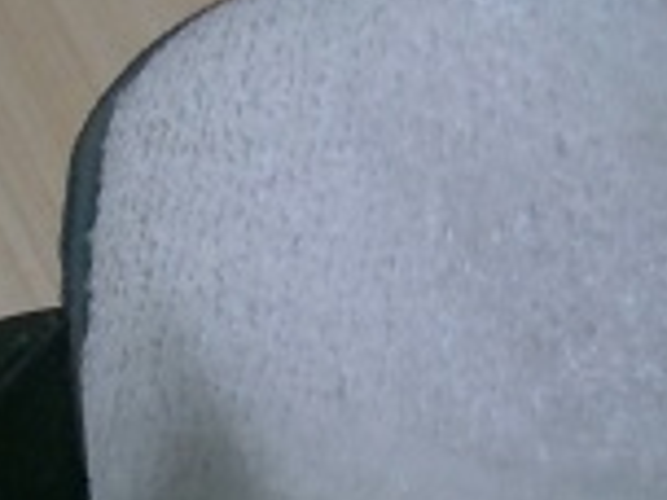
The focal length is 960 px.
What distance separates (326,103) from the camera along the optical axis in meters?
0.12

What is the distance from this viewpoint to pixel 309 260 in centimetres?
10.6

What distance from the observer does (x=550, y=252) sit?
0.10 meters

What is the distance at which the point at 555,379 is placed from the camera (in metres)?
0.09

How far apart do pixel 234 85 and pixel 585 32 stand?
0.04m

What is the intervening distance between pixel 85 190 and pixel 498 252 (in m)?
0.05

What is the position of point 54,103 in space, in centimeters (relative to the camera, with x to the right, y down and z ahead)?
(-4.4, -2.3, 15.6)

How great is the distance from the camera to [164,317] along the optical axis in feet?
0.35

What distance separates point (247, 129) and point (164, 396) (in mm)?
37

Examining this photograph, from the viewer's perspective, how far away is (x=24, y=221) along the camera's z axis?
0.15 metres

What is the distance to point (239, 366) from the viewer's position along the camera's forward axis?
0.334 feet

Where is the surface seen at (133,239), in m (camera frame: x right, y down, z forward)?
(-0.023, -0.001, 0.116)

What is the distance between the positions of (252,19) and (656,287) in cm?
6.7

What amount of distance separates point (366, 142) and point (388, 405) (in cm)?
3.4

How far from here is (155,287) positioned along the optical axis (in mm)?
110

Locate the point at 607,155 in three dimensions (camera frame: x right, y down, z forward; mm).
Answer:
(31, -10, 104)

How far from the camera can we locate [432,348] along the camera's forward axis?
0.10m
